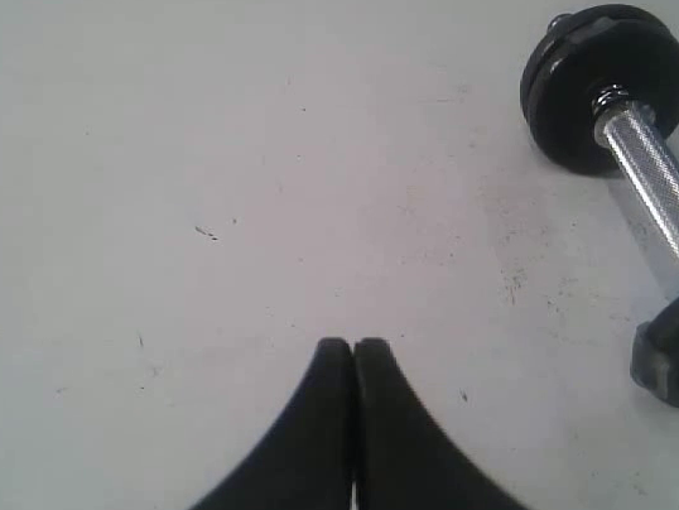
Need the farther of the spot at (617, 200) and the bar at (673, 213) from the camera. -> The spot at (617, 200)
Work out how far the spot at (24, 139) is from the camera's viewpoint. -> 34.1 cm
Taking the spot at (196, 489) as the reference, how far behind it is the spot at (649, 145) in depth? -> 9.7 cm
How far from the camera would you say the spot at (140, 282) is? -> 27.9 cm
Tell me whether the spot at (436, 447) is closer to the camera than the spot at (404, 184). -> Yes
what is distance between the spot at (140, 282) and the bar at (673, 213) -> 24.6 cm
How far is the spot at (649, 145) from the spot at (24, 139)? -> 33.2 cm
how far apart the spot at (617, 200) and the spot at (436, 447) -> 32.3 cm
